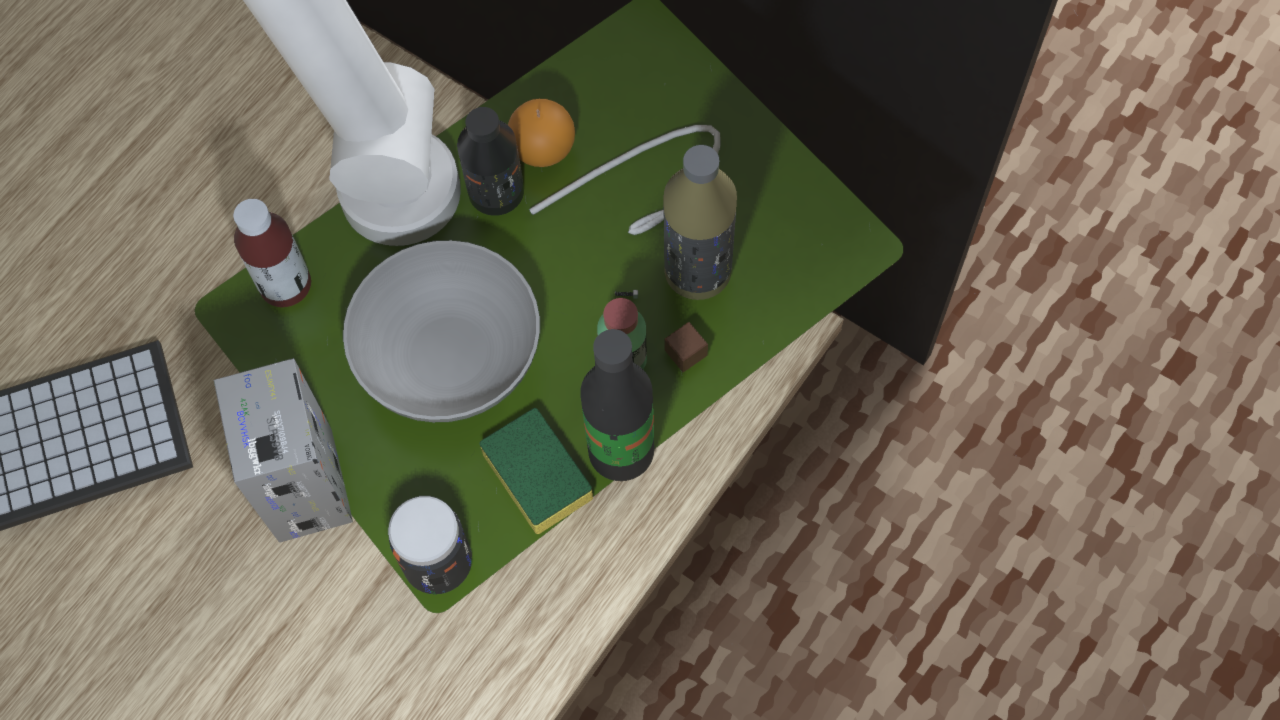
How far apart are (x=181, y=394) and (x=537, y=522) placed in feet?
1.192

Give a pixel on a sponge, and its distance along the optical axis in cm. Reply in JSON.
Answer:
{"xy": [536, 470], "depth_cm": 145.2}

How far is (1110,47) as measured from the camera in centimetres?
247.2

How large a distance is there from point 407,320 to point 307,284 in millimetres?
103

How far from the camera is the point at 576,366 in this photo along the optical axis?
1.525 metres

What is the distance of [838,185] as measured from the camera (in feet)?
5.236

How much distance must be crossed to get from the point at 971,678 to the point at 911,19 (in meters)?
0.883

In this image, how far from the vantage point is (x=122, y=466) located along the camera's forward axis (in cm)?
147.7

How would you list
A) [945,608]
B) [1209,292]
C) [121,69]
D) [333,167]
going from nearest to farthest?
[333,167]
[121,69]
[945,608]
[1209,292]

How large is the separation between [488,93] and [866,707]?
104.0 cm

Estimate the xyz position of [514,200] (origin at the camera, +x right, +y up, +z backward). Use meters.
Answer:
(-0.120, 0.153, -1.580)

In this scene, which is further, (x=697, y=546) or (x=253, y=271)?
(x=697, y=546)

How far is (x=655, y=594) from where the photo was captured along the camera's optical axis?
84.65 inches

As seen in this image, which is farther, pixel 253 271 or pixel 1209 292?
pixel 1209 292

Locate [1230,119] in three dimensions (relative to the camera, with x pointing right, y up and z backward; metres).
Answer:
(0.867, 0.353, -2.419)

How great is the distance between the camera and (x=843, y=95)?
1.844 m

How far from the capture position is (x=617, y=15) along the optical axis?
168.0cm

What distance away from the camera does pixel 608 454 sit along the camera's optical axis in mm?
1419
